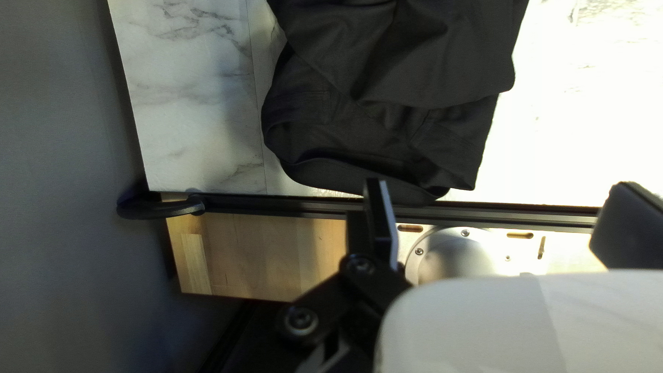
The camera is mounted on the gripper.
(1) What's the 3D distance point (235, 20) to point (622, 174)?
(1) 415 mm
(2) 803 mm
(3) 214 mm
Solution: 1
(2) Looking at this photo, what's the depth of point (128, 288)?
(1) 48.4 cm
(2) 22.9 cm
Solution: 1
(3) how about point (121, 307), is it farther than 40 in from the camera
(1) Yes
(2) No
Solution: 2
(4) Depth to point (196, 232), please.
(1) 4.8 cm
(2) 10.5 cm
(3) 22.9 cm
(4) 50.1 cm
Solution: 4
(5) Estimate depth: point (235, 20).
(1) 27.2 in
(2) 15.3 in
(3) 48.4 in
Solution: 2
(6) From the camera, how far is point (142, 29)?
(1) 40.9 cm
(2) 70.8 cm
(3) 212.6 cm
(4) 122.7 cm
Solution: 1
